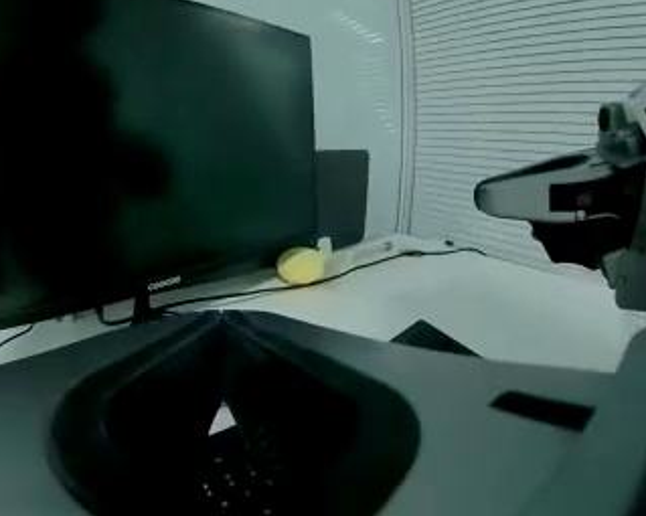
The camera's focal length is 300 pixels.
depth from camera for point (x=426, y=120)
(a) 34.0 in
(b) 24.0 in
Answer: a
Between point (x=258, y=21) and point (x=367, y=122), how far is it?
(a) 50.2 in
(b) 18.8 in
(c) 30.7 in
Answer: b
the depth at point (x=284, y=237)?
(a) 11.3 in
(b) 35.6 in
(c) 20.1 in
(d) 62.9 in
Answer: c
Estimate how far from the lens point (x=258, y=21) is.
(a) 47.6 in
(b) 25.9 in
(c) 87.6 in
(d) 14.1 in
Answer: d
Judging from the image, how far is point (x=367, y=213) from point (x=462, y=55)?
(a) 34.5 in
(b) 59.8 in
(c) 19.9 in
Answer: c
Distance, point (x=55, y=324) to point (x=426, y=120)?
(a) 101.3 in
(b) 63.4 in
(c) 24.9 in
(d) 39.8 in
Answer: d
